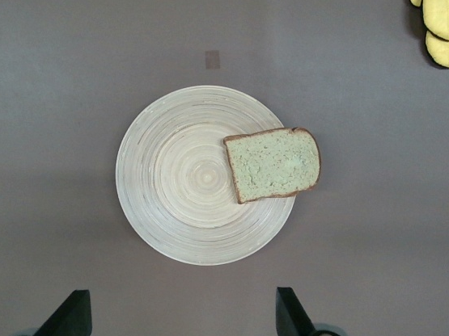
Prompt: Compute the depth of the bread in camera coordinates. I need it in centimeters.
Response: 49.8

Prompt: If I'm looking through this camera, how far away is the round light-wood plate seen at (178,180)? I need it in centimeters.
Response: 54.5

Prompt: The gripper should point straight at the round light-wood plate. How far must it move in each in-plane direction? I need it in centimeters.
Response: left: 3.6; up: 2.1

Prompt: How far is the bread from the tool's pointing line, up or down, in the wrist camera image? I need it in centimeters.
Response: up: 5.2

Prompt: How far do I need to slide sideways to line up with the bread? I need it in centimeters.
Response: right: 11.8

